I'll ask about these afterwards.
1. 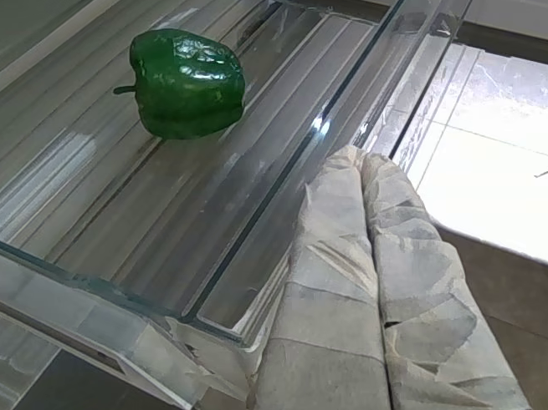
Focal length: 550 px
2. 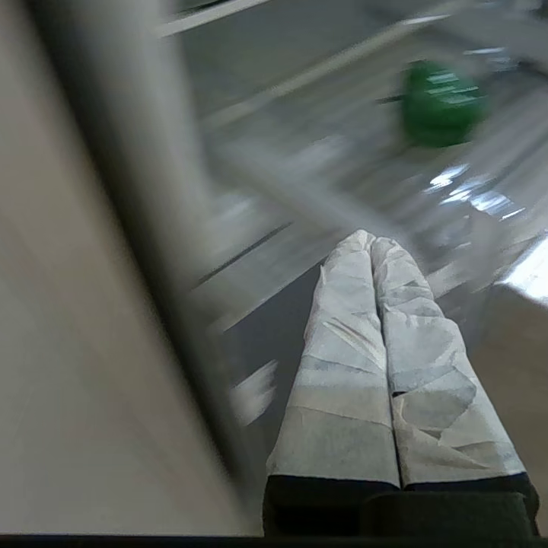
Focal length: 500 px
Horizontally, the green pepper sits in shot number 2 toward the right.
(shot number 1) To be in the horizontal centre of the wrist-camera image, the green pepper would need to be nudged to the right.
